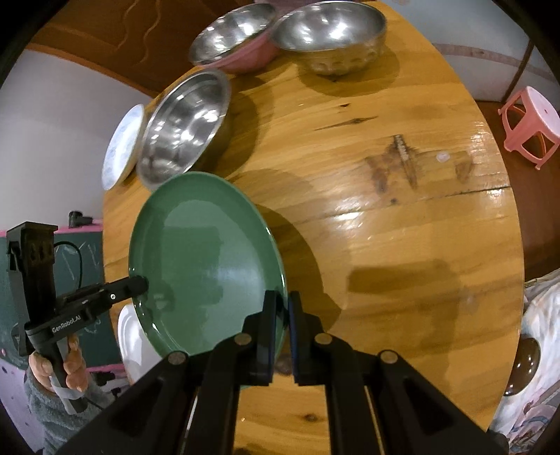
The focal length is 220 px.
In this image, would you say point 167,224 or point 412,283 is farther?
point 167,224

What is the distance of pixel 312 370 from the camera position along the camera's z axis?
6.5 cm

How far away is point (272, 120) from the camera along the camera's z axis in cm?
19.2

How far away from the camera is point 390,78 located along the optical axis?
0.14 metres

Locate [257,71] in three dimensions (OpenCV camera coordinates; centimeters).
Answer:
(-2.9, -21.4, 20.6)

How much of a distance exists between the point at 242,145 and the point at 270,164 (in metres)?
0.04

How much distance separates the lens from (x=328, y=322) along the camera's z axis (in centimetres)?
16.3

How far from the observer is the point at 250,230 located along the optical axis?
0.13 m

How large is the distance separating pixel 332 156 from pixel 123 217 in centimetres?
36.8

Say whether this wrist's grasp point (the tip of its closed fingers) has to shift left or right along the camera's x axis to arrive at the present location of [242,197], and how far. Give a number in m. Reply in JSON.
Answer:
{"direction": "left", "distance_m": 0.024}

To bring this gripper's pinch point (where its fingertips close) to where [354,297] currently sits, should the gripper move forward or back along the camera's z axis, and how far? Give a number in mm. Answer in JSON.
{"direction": "forward", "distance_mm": 26}

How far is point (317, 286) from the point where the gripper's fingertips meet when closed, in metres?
0.05

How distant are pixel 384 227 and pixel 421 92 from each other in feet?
0.46

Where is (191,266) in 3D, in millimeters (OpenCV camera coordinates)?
(-71, 20, 159)

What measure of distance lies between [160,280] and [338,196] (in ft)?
0.57

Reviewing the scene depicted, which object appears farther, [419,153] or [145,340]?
[145,340]

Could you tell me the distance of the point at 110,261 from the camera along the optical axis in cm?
34.1

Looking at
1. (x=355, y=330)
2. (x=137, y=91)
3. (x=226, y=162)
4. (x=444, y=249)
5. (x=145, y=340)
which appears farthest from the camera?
(x=137, y=91)

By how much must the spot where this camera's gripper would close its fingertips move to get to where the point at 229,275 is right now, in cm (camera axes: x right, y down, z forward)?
(-3.6, -1.3, 1.5)

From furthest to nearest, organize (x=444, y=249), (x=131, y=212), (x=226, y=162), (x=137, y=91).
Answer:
(x=137, y=91)
(x=131, y=212)
(x=226, y=162)
(x=444, y=249)

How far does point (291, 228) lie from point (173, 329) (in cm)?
14.1

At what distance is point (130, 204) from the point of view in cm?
30.4

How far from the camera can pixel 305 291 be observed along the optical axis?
17.2 cm

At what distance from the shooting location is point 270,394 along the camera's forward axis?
0.18 m

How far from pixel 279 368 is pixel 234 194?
0.528 feet

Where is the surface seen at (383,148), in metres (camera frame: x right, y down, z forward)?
(0.084, -0.075, 0.149)
